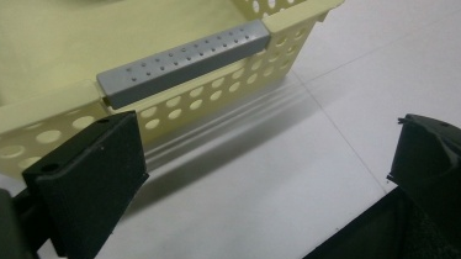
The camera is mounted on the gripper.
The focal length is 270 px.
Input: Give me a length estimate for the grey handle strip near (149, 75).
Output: 0.076 metres
